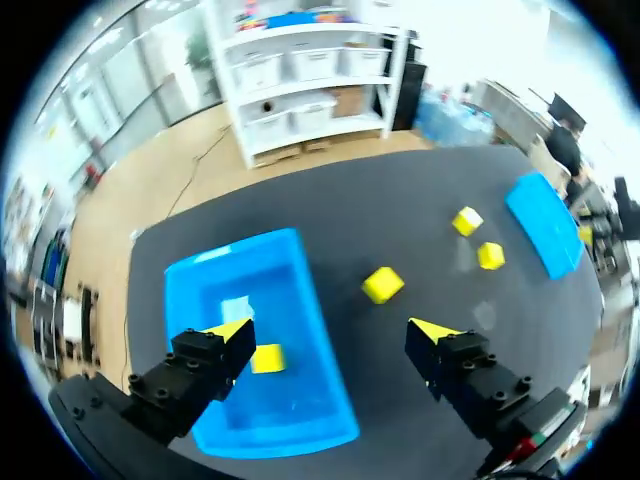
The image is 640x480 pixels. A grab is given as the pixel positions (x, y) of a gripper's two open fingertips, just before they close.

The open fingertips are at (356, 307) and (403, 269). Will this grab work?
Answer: Yes

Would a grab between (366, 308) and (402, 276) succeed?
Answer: Yes

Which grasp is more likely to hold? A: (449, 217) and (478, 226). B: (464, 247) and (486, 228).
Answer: A

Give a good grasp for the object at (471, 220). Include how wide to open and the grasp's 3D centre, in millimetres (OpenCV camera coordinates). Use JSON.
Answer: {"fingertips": [[458, 205], [471, 245]], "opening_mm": 81, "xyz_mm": [229, -35, 305]}

